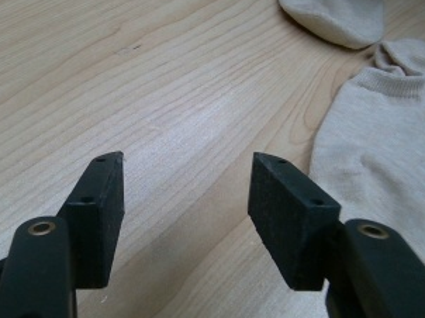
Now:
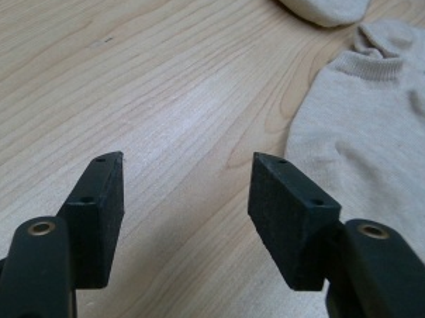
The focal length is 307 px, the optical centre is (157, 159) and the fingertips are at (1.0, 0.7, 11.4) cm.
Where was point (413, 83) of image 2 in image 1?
out of view
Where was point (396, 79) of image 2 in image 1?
[418, 96]
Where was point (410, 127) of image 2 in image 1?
out of view
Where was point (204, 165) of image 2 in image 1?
[231, 173]
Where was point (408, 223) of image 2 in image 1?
out of view
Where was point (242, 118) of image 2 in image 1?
[267, 129]
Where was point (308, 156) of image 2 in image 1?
[334, 168]
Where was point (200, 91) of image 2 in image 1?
[227, 100]
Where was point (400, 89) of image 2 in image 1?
[422, 106]
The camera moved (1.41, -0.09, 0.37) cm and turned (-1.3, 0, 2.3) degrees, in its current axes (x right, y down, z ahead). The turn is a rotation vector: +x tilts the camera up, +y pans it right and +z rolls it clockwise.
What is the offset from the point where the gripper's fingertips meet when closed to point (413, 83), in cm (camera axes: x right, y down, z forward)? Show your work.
In image 1: out of view, so can't triangulate
Depth by eye ≈ 16.6 cm
Right of the camera ≈ 14.0 cm
Down from the camera ≈ -4.1 cm
From the fingertips = (right, down, depth) − fingertips = (14.0, -4.1, 16.6) − (1.0, 0.7, 11.4) = (13.0, -4.8, 5.2) cm
Is that point where the fingertips would close? no
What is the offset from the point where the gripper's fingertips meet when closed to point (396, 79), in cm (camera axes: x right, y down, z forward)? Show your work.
In image 1: (418, 96)
Lens distortion: small
Corrected for the turn = (418, 96) rotated by (1.3, 0, -2.3) degrees = (416, 78)
Disparity in x = 416 − 396 = 20 px
Pixels from centre = 416 − 157 = 259 px
Depth = (focal length × move right − pixels from centre × move ahead) ÷ disparity = (307 × 1.41 − 259 × 0.37) ÷ 20 = (432.87 − 95.83) ÷ 20 = 337.04 ÷ 20 = 16.9 cm
Right of the camera ≈ 13.3 cm
Down from the camera ≈ -4.5 cm
From the fingertips = (right, down, depth) − fingertips = (13.3, -4.5, 16.9) − (1.0, 0.7, 11.4) = (12.3, -5.2, 5.5) cm
Is that point where the fingertips would close? no
